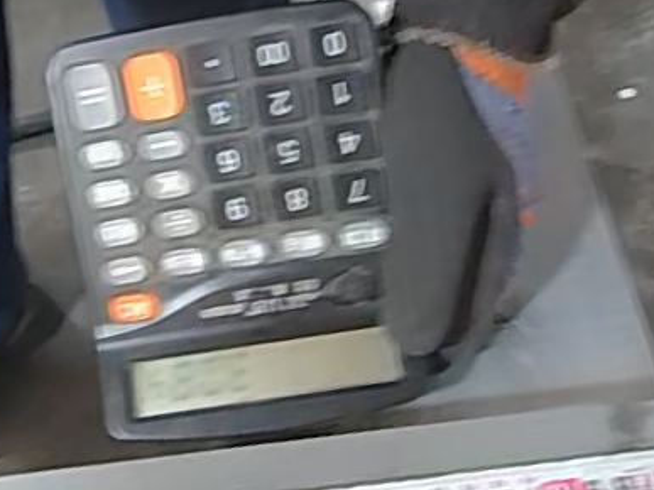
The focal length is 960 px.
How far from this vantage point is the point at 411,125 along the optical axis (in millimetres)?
337

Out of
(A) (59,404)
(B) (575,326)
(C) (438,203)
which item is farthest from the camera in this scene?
(A) (59,404)

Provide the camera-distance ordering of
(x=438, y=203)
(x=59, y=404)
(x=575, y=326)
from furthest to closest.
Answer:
1. (x=59, y=404)
2. (x=575, y=326)
3. (x=438, y=203)

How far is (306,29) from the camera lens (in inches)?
12.97

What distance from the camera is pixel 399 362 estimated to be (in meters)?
0.339

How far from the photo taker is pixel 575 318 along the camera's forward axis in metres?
0.385

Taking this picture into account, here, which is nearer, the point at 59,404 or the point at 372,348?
the point at 372,348

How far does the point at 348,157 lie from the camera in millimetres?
336

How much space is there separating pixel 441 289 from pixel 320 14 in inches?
4.07

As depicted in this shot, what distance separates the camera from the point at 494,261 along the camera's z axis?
0.344 metres

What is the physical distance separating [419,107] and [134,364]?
13.8 centimetres

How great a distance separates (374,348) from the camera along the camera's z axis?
340 mm

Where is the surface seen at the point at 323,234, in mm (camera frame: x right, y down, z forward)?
(-1, -4, 340)

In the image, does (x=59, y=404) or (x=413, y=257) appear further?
(x=59, y=404)

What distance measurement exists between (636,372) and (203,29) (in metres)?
0.210

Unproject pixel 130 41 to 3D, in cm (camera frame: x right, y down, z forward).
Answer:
(-6.8, -7.0, 33.1)

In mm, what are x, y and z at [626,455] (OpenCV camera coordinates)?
(99, 70, 316)

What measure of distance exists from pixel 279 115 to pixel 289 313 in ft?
0.232

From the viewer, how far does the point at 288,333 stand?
34.6cm

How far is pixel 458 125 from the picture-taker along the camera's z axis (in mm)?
328

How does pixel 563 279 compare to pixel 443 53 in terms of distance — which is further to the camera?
pixel 563 279

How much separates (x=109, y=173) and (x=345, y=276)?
0.091 m

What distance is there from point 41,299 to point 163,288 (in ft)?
2.594
